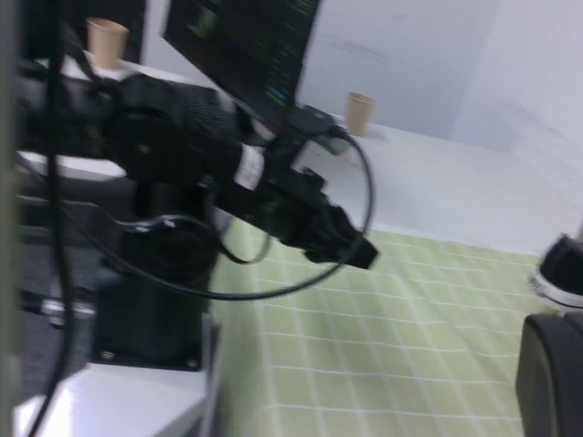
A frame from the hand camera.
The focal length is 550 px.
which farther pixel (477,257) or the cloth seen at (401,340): pixel (477,257)
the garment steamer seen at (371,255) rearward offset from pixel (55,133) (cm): Garment steamer not visible
